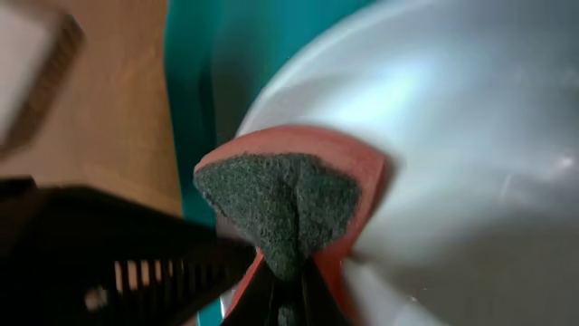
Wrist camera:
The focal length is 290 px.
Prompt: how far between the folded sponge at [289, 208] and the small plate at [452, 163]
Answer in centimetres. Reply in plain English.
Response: 5.2 centimetres or so.

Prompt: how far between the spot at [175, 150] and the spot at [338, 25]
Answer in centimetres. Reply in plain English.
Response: 11.8 centimetres or so.

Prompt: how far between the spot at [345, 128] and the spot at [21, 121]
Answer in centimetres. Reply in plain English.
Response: 9.5 centimetres or so.

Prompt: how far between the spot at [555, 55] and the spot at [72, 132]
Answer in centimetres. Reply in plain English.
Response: 70.7 centimetres or so.

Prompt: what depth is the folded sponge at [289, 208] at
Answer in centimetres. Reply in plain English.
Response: Close to 8.7 centimetres.

